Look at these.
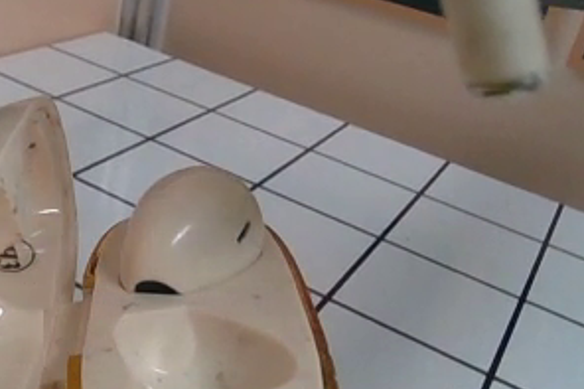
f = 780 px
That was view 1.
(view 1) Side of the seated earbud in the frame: left.
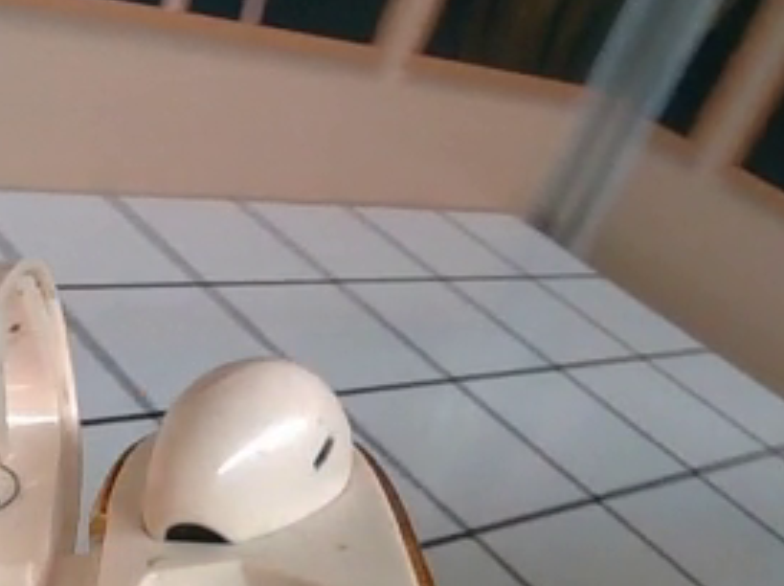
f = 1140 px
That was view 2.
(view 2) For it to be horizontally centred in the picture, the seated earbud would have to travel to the right.
